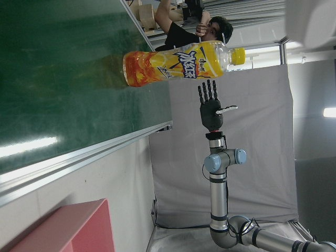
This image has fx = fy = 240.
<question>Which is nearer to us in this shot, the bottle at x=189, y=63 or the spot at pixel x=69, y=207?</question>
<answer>the bottle at x=189, y=63</answer>
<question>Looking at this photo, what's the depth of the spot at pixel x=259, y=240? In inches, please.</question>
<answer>44 in</answer>
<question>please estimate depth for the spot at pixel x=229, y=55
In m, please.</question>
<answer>0.42 m</answer>
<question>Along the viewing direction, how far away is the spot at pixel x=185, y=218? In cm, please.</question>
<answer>161 cm</answer>
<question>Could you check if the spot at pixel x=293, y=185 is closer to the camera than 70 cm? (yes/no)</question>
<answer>no</answer>
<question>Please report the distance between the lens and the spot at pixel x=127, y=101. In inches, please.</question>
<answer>17 in</answer>
